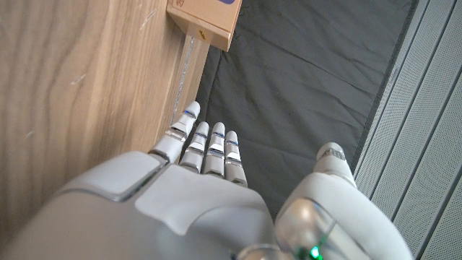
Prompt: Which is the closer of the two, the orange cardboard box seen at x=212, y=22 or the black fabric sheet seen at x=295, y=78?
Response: The orange cardboard box.

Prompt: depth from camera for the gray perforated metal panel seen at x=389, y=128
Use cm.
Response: 137.5 cm.

